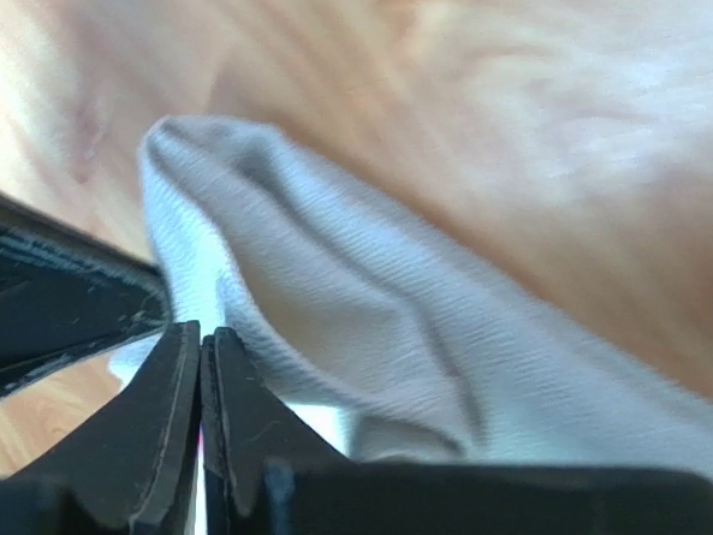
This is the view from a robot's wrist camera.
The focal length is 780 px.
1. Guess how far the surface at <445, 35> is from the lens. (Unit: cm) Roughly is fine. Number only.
14
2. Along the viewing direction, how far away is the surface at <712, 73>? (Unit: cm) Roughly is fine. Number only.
12
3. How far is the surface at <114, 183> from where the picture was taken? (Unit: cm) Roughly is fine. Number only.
22
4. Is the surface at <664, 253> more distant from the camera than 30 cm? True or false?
false
